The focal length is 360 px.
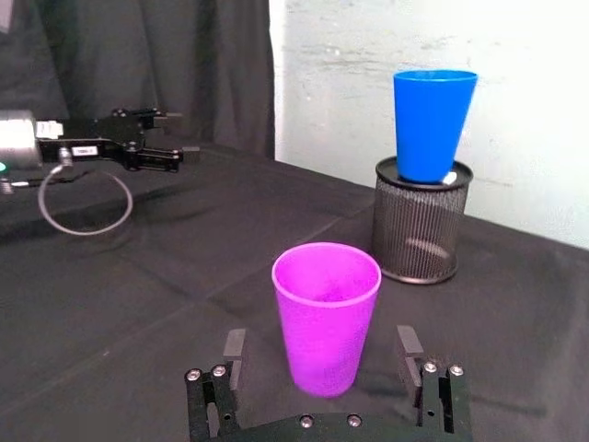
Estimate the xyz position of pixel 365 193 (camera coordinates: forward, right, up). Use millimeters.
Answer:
(534, 106, 41)

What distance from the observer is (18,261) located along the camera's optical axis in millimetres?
367

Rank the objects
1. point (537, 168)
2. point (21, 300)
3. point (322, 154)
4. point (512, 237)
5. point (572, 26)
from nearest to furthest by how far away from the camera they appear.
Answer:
point (21, 300)
point (512, 237)
point (572, 26)
point (537, 168)
point (322, 154)

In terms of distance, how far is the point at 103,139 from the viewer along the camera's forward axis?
361mm

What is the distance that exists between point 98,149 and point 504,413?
1.328 ft

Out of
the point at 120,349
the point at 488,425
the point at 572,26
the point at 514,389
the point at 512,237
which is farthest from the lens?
the point at 572,26

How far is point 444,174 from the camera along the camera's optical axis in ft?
0.993

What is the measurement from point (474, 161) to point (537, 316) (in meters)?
0.502

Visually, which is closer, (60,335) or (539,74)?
(60,335)

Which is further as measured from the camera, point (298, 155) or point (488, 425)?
point (298, 155)

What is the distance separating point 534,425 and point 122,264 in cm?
35.8

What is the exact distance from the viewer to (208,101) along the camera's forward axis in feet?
3.023

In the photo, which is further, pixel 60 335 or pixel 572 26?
pixel 572 26

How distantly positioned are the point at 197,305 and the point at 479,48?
0.667m

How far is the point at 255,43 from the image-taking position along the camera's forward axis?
2.987 ft

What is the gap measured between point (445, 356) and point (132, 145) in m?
0.342

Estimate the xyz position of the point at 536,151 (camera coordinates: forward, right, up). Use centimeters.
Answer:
(64.7, 43.7, 12.6)

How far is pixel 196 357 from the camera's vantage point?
0.842ft

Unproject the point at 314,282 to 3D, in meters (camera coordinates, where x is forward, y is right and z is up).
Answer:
(0.243, 0.014, -0.041)

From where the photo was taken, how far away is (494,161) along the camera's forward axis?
0.701m

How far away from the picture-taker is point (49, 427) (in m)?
0.210

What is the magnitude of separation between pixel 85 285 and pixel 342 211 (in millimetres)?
307

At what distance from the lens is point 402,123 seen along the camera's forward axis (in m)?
0.287
